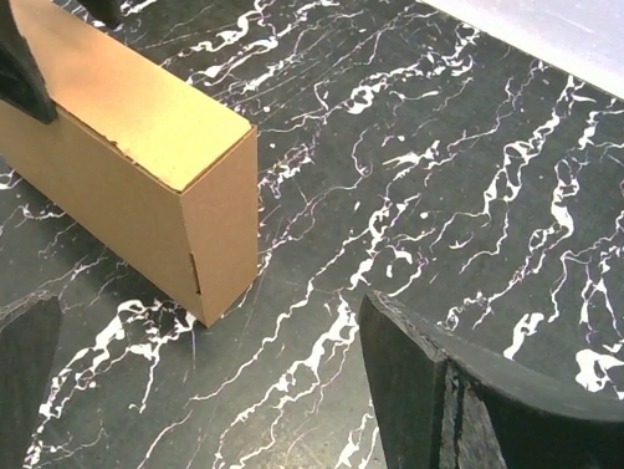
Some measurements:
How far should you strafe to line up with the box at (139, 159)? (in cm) left by 4.0 cm
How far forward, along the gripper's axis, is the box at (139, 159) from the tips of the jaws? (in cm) 13.1 cm
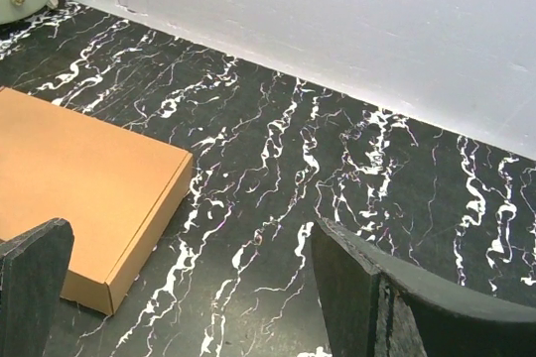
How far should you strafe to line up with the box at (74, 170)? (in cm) left by 13.3 cm
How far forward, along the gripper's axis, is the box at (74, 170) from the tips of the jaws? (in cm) 21.6 cm
